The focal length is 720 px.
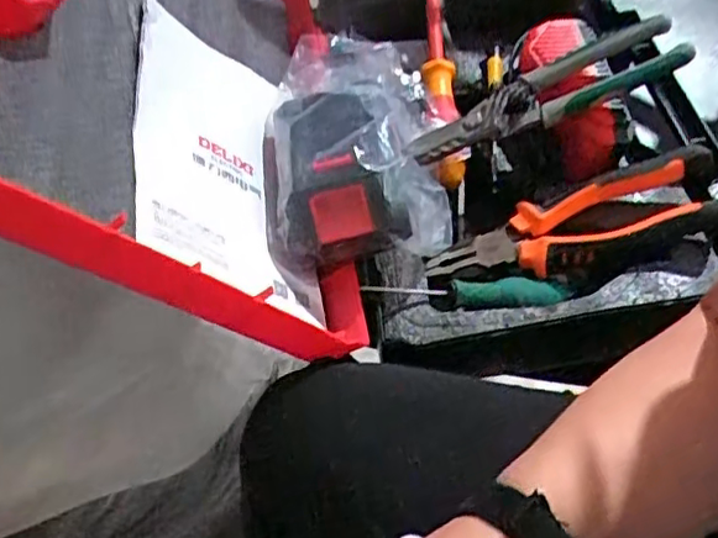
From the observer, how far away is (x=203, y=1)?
0.477 meters

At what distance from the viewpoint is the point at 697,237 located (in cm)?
46.2

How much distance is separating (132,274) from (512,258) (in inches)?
10.46

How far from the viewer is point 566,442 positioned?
0.343 metres

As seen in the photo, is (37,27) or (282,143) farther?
(282,143)

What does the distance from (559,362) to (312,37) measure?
28.7 centimetres

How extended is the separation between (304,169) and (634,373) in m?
0.220

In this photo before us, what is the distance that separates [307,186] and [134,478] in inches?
13.35

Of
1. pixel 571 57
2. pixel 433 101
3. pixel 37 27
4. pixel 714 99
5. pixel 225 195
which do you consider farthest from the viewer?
pixel 714 99

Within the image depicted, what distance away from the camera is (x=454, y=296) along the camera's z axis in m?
0.460

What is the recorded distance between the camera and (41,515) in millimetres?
588

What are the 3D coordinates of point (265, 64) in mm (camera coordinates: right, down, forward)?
(-71, -155, 550)

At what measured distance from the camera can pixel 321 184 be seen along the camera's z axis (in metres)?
0.429

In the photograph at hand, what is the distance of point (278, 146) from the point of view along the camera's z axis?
45.4 cm

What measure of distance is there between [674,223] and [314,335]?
0.787 ft

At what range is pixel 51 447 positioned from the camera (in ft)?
1.797

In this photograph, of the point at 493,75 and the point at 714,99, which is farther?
the point at 714,99

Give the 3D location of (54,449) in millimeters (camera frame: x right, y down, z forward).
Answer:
(-232, 138, 552)

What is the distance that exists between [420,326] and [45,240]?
0.763ft

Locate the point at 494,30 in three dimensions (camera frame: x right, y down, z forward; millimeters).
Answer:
(121, -213, 646)

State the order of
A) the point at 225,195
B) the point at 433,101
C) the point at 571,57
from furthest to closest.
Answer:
the point at 433,101, the point at 571,57, the point at 225,195

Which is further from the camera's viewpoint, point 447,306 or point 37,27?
point 447,306

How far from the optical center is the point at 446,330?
1.470 feet
